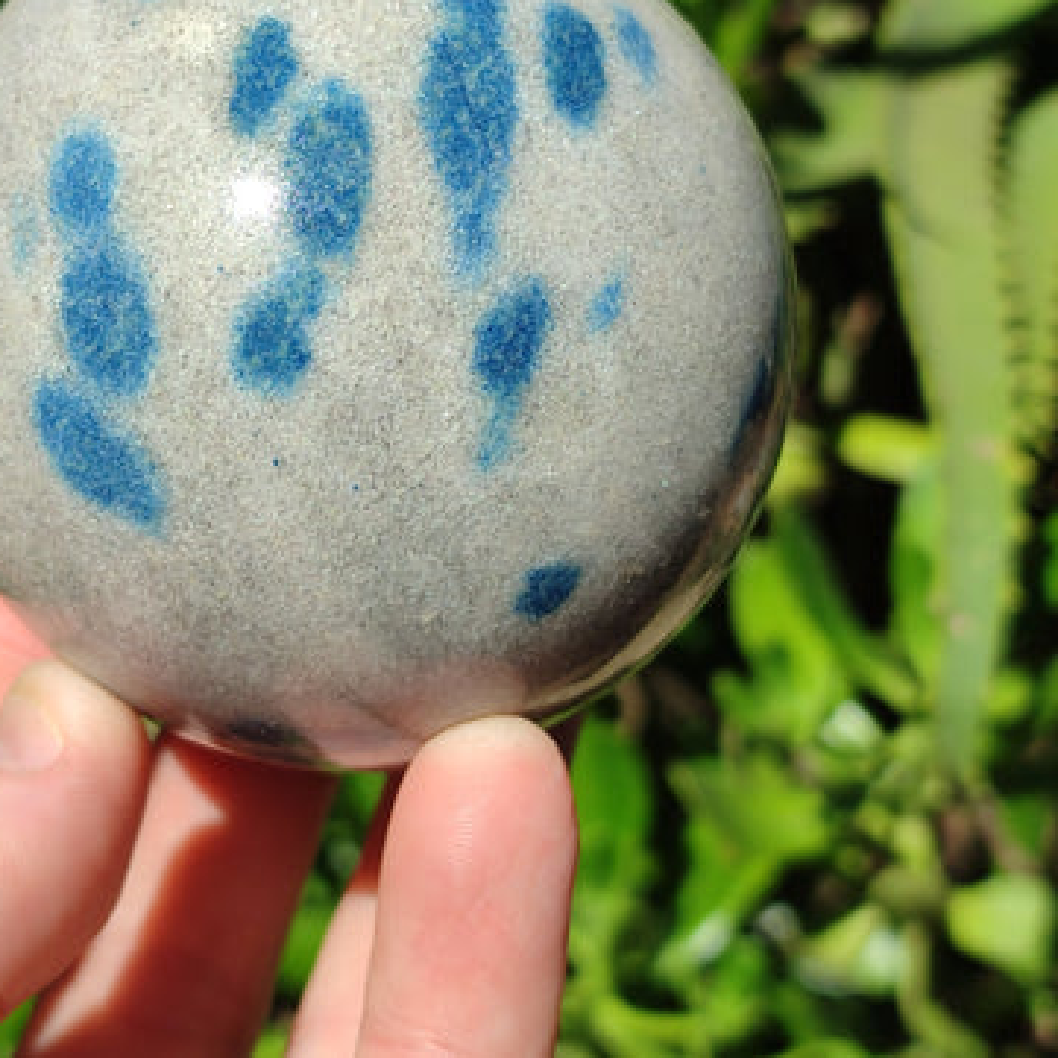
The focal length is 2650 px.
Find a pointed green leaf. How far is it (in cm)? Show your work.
Location: (959, 364)
Edges: (948, 71), (971, 769)
Apparent size = √((971 - 948)² + (769 - 71)²) = 698 px
Physical size ≈ 12.0 cm
Distance from the camera = focal length · physical size / apparent size = 2650 · 12.0 / 698 = 45.6 cm
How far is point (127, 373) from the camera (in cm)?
34.8
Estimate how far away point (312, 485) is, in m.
0.346
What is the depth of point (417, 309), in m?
0.343
